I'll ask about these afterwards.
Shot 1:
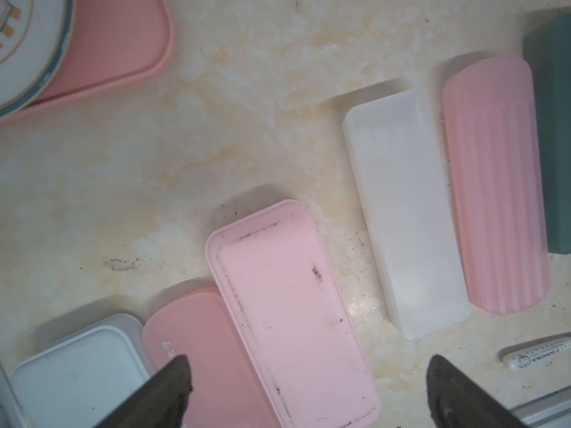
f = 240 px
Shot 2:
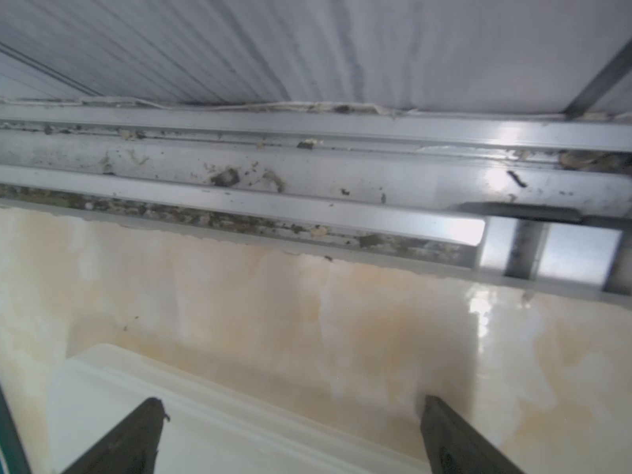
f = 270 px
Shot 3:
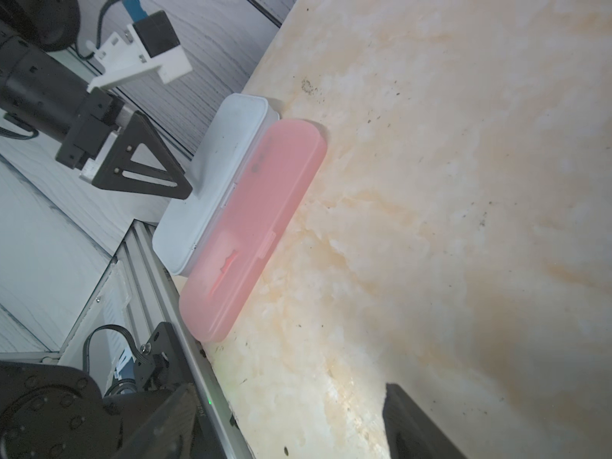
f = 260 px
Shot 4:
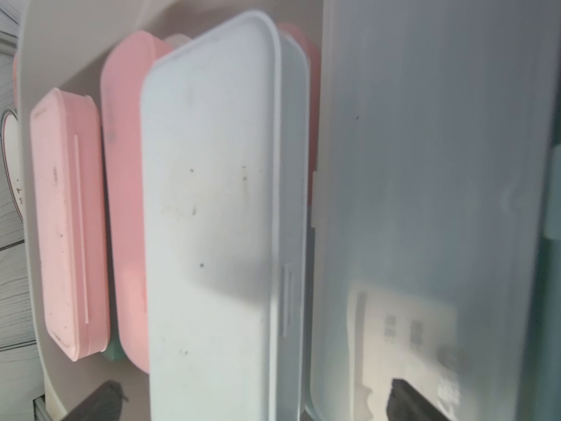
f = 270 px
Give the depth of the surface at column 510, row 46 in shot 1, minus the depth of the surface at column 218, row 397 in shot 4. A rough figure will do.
96 mm
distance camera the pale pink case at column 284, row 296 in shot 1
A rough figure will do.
~192 mm
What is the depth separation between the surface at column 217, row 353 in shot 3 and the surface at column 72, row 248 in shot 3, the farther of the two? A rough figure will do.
~148 mm
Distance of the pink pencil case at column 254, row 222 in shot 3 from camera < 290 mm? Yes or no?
Yes
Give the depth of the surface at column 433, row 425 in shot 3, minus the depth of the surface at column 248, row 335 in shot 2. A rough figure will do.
-38 mm
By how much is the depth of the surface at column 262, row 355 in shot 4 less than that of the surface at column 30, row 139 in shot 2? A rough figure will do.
35 mm
